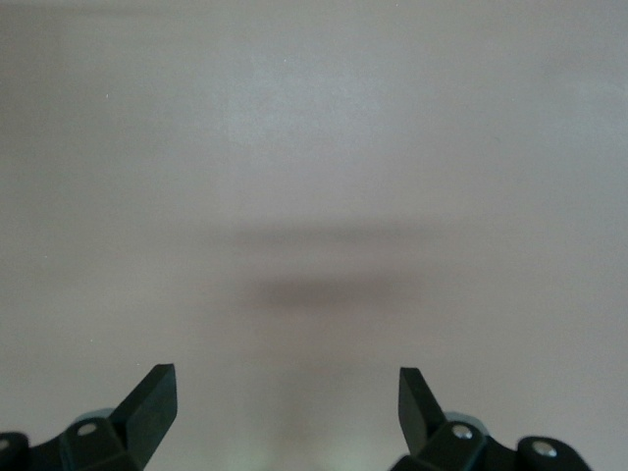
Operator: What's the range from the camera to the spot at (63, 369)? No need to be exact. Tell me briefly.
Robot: 57 cm from the camera.
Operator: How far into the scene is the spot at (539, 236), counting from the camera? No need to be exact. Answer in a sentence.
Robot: That's 55 cm.
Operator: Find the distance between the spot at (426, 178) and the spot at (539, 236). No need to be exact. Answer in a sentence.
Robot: It's about 19 cm.
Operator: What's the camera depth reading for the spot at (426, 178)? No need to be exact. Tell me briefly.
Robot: Looks like 53 cm.
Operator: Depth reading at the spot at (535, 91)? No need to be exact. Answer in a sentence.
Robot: I'd say 51 cm.
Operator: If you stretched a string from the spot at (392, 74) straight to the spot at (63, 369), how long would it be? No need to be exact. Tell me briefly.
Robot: roughly 65 cm
